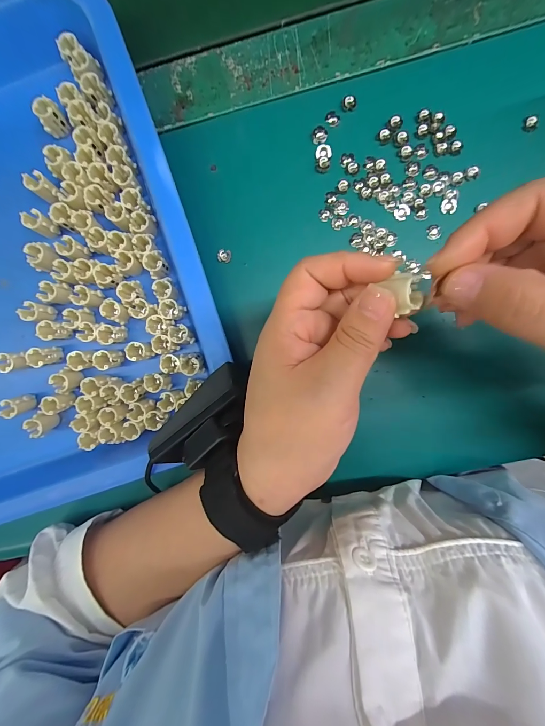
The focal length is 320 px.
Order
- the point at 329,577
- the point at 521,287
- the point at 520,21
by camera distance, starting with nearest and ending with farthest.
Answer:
the point at 521,287
the point at 329,577
the point at 520,21

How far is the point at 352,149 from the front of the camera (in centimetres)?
23.4

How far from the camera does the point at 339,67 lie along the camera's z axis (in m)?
0.23

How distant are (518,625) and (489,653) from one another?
0.049ft

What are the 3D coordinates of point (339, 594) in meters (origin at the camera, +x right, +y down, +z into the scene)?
(0.029, 0.100, 0.137)

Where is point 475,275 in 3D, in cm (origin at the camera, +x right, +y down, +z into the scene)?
(7.8, -3.4, 12.2)

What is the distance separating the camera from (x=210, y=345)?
0.692 feet

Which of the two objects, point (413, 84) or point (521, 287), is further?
point (413, 84)

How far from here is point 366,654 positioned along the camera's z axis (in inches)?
4.86

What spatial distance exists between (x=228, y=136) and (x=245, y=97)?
33 mm

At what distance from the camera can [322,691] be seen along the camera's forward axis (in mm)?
115

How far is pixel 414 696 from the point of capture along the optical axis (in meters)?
0.12

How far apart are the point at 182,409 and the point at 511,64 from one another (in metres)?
0.33

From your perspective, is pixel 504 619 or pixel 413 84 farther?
pixel 413 84

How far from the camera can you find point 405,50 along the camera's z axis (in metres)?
0.23

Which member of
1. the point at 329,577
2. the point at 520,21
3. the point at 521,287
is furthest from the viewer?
the point at 520,21

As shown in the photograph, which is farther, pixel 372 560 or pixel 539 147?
pixel 539 147

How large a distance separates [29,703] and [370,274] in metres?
0.26

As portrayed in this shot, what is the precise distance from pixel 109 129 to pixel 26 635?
325mm

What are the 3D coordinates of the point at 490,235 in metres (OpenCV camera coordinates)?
(0.083, -0.049, 0.120)

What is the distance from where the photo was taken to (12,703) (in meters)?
0.15

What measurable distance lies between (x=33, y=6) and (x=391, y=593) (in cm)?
40.6

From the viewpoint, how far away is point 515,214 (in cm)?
11.6
